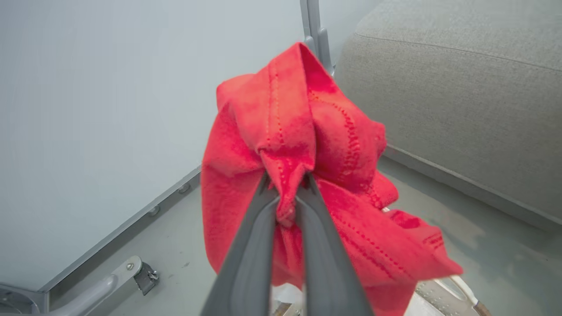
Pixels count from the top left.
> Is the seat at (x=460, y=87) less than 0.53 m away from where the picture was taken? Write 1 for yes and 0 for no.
1
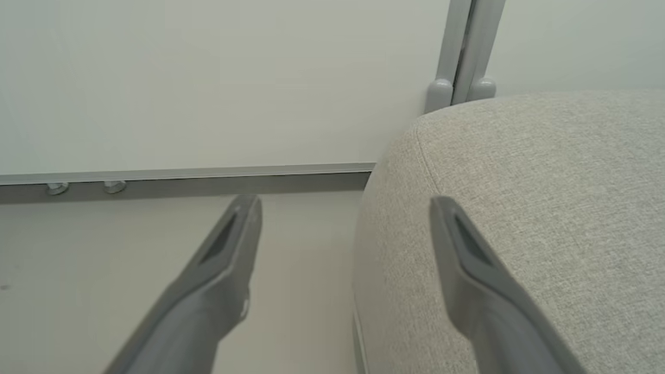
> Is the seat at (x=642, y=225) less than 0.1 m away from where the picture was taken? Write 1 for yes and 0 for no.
0
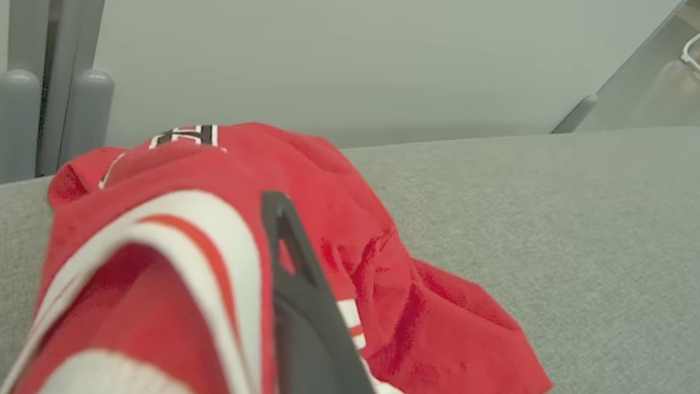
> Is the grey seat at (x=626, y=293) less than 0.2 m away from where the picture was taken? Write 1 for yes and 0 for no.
0
